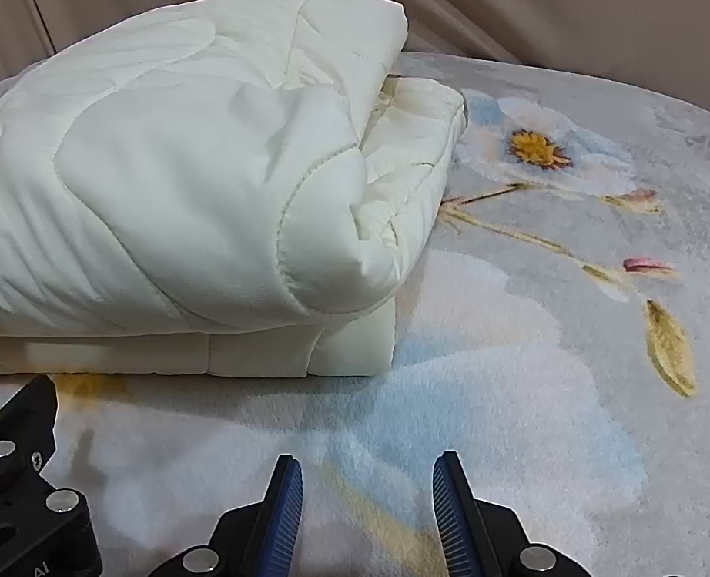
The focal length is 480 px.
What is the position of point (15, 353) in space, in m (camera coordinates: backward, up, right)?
(-0.156, -0.021, -0.137)

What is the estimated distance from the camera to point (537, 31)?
490mm

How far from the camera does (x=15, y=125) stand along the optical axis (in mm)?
142

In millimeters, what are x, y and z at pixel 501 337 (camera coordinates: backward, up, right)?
(-205, -21, 65)

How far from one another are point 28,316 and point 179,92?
85 millimetres

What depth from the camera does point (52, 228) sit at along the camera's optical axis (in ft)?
0.37

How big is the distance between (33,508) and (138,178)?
8.0cm

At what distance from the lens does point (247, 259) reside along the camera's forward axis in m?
0.10

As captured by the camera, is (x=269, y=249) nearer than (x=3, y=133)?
Yes

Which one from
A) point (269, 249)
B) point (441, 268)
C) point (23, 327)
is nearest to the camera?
point (269, 249)

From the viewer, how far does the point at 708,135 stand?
16.97 inches

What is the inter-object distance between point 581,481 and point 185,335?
0.14m

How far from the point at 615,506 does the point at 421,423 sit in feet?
0.25

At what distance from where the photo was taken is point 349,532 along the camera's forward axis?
0.426 ft

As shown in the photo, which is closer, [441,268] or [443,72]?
[441,268]

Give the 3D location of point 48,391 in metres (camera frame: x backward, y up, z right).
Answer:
(-0.124, -0.029, -0.095)

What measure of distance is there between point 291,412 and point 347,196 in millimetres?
94

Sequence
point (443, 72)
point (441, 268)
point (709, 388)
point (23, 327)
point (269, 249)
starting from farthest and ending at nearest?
point (443, 72)
point (441, 268)
point (709, 388)
point (23, 327)
point (269, 249)

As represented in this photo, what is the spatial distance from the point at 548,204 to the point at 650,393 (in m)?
0.17

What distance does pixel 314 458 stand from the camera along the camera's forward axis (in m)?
0.15

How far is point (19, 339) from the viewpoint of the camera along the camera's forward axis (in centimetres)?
15.2

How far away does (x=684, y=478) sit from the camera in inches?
5.47

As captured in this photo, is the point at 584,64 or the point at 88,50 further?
the point at 584,64
